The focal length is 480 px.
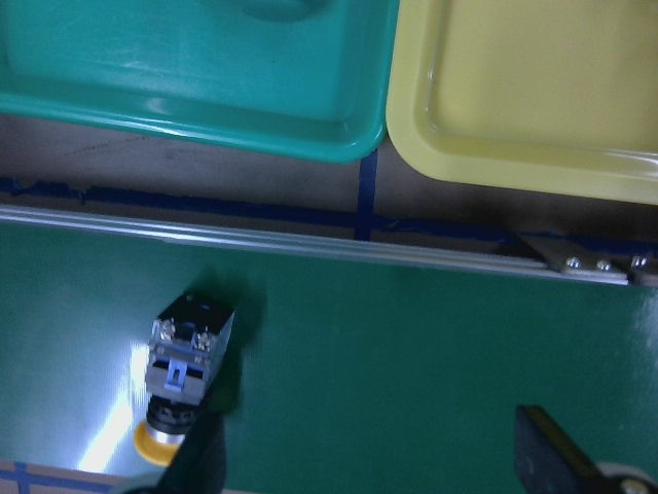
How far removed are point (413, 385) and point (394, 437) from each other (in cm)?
3.3

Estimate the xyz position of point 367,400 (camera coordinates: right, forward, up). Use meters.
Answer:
(0.019, 0.248, -0.080)

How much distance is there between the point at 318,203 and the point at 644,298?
0.177 metres

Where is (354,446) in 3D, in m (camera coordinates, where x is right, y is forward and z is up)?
(0.012, 0.256, -0.106)

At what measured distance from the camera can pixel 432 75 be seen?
263 mm

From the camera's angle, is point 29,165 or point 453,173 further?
point 29,165

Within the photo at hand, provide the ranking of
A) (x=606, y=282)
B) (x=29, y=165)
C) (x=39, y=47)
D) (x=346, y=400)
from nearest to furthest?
1. (x=606, y=282)
2. (x=346, y=400)
3. (x=39, y=47)
4. (x=29, y=165)

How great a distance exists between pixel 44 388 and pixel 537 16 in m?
0.332

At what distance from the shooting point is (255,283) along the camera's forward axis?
0.233 m

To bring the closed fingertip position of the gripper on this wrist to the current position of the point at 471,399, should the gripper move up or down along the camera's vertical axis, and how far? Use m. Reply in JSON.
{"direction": "down", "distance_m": 0.020}

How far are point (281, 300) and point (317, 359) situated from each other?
1.44 inches

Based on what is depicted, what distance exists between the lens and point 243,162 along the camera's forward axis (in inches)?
11.42

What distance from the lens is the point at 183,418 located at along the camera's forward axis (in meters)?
0.226

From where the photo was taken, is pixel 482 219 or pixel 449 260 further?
pixel 482 219

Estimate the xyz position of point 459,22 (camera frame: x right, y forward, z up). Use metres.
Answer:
(0.069, 0.256, 0.120)

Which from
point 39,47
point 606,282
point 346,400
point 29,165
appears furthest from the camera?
point 29,165

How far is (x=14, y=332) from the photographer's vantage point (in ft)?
0.825

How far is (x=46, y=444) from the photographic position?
0.271 m

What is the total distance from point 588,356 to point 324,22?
22.0 centimetres

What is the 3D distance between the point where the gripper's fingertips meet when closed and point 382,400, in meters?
0.091

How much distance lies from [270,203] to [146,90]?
97mm

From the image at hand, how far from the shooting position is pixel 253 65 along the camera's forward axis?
271mm

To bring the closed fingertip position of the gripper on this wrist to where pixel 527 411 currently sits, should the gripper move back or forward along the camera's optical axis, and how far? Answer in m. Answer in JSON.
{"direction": "back", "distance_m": 0.023}

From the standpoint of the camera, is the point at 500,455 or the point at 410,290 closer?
the point at 410,290

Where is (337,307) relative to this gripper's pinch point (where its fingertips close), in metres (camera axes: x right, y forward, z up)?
(-0.009, 0.074, 0.028)

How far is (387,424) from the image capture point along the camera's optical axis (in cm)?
25.1

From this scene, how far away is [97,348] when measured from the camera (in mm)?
251
